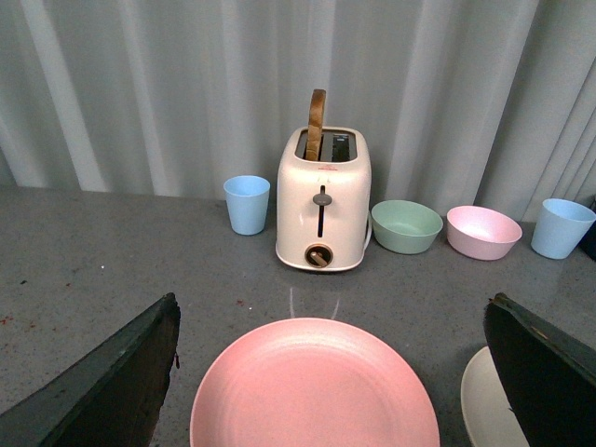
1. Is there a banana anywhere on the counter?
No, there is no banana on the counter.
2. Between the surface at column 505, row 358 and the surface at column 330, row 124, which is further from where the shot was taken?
Between the surface at column 330, row 124 and the surface at column 505, row 358, the one lying at greater depth is the surface at column 330, row 124.
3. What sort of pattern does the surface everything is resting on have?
Fine speckles on dark grey
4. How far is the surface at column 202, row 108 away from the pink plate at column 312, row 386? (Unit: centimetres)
A straight line from the surface at column 202, row 108 to the pink plate at column 312, row 386 would be 52.0 cm long.
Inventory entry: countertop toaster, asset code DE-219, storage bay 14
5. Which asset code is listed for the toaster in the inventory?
The toaster's asset code is DE-219.
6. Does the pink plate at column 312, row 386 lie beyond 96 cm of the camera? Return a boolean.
false
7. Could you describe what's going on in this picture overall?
A cream toaster with something brown sticking out of its slot stands on a dark grey counter against a pale curtain or panelled backdrop. Pastel cups and bowls in blue, green and pink are lined up near it, with a pink plate and a pale, partly hidden dish closer to the camera. Two dark gripper fingers reach in from the left and right edges.
